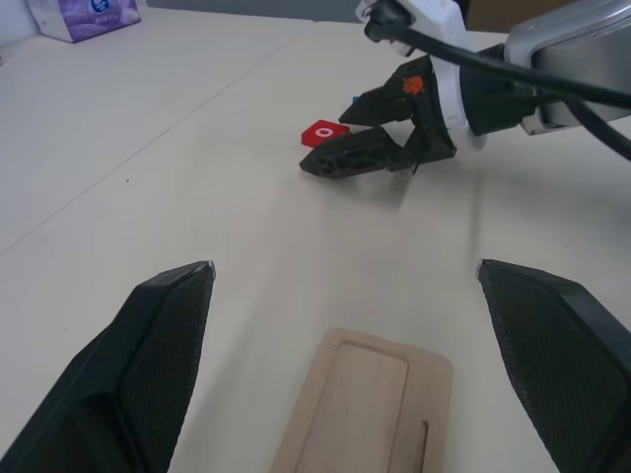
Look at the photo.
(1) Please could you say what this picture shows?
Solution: It shows a robot gripper reaching down to a small red object on a pale table, with a wooden tray or board in the foreground.
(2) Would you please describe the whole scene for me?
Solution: A pale tabletop is seen from between two dark gripper fingers at the lower left and right. Near the top right, another robot gripper with black fingers is beside a small red object with a white ring on it. A tan wooden tray or board lies at the bottom, and part of a purple package is visible at the top left.
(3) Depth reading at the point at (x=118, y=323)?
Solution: The estimated depth of the point at (x=118, y=323) from the camera is 6.7 cm.
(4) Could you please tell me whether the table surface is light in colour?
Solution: Yes, it is.
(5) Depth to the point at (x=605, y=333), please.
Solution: The distance from the camera to the point at (x=605, y=333) is 6.2 cm.
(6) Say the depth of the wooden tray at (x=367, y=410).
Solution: From the look of it, the wooden tray at (x=367, y=410) is 18.0 cm from the camera.
